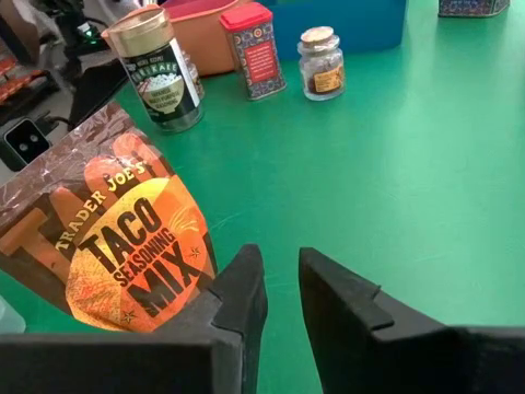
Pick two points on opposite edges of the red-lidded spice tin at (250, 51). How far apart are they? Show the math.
Real size ≈ 4.5 cm
Edge pixels: (234, 57), (275, 43)
Size in pixels = √((275 − 234)² + (57 − 43)²) = 43 px
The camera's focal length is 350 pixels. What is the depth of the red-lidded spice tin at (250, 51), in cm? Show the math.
Distance = focal length × real size / size in pixels = 350 × 4.5 / 43 = 36.6 cm
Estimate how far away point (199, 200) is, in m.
0.283
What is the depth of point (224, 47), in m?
0.453
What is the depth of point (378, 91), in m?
0.337
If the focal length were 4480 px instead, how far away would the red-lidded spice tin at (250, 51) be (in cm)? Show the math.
Distance = focal length × real size / size in pixels = 4480 × 4.5 / 43 = 468.8 cm
